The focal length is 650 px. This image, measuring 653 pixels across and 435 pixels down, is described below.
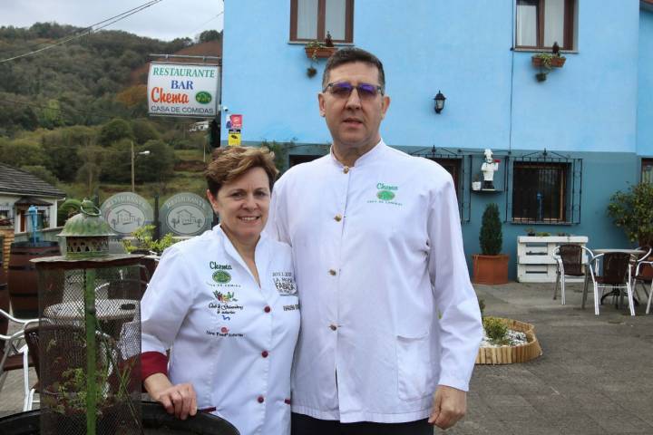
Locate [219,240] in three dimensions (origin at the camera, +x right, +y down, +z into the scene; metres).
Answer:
(-0.34, 0.07, 2.09)

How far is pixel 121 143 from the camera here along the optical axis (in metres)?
48.7

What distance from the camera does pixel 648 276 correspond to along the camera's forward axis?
29.1 ft

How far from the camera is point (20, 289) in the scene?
638 centimetres

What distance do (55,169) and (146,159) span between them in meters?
7.99

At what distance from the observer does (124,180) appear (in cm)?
4884

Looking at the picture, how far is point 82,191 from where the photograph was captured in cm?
4644

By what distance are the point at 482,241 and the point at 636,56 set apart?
4889 mm

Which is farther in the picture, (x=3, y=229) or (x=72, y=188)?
(x=72, y=188)

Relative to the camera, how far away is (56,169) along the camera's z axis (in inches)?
1930

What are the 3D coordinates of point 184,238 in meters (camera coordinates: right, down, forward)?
(-1.70, 0.26, 7.80)

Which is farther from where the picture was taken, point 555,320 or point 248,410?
point 555,320

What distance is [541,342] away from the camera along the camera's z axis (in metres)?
6.74

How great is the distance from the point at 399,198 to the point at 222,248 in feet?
1.92

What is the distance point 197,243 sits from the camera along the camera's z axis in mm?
2049

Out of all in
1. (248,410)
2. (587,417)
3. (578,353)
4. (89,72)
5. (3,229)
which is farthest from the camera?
(89,72)

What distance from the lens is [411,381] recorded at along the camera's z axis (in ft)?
6.59

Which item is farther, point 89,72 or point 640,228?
point 89,72

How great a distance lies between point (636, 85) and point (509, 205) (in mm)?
3528

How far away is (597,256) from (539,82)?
508 centimetres

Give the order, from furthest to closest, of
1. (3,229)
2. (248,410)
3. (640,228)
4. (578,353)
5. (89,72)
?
(89,72) > (3,229) > (640,228) > (578,353) > (248,410)

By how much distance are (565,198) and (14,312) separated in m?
10.1

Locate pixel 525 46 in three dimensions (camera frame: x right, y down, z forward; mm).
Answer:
(3902, -3351, 12750)
